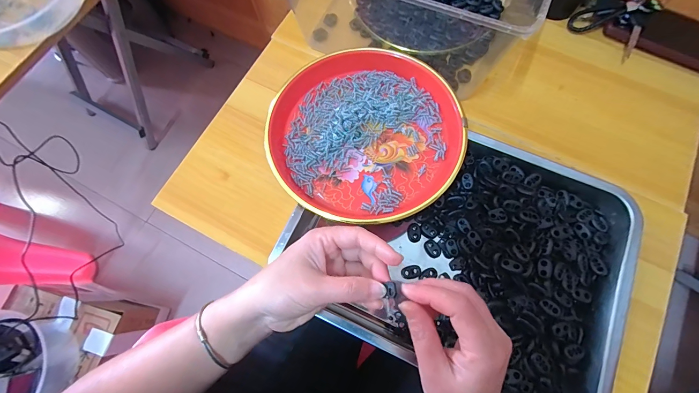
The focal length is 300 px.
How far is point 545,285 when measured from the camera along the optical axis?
0.320 metres

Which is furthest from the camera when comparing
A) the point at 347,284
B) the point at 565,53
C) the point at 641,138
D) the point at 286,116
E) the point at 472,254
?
the point at 565,53

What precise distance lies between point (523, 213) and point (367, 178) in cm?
17.9

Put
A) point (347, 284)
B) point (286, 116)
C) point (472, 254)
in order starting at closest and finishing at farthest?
point (347, 284), point (472, 254), point (286, 116)

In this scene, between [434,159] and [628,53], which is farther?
[628,53]

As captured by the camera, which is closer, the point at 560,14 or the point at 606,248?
the point at 606,248

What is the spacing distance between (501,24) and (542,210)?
20.1cm

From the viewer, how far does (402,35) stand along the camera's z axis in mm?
461

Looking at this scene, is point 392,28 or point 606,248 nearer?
point 606,248

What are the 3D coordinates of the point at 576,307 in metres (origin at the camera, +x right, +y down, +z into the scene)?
(0.250, 0.122, 0.332)

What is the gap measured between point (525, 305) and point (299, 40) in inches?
18.37

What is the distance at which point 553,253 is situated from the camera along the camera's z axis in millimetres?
327

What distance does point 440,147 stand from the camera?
0.357m

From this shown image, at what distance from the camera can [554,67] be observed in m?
0.467

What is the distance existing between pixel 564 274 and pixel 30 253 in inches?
43.61

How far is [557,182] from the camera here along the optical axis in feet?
1.225

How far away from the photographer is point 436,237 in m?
0.370

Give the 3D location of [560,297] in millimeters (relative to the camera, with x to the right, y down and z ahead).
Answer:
(227, 109, 325)

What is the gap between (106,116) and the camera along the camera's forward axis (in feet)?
3.555

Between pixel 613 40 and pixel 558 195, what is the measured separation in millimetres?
317

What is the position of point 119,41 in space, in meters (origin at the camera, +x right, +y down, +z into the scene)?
(-0.600, -0.405, 0.788)

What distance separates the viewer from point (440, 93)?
38.2 centimetres

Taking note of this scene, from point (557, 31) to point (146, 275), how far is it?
3.777ft
